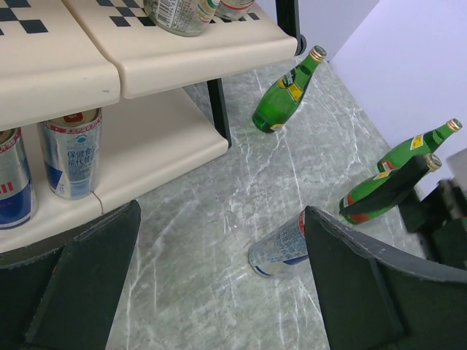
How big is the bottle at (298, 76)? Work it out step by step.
True span ≈ 18.9 cm
Endpoints: (259, 129), (321, 47)
Apparent span = √((321 - 259)² + (129 - 47)²) = 103 px
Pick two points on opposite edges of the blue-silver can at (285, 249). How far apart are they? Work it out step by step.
True span ≈ 4.9 cm
Endpoints: (273, 231), (295, 264)
Apparent span = √((295 - 273)² + (264 - 231)²) = 40 px
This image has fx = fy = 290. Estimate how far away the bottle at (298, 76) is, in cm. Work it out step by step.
Distance = focal length × true span / apparent span = 290 × 18.9 / 103 = 53.2 cm
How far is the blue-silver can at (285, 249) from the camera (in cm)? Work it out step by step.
Distance = focal length × true span / apparent span = 290 × 4.9 / 40 = 35.5 cm
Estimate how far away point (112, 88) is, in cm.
19.0
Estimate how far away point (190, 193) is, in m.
0.439
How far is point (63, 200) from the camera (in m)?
0.329
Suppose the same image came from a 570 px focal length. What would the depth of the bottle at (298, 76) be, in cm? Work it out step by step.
Distance = focal length × true span / apparent span = 570 × 18.9 / 103 = 104.6 cm
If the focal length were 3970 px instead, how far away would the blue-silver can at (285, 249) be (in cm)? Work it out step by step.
Distance = focal length × true span / apparent span = 3970 × 4.9 / 40 = 486.3 cm
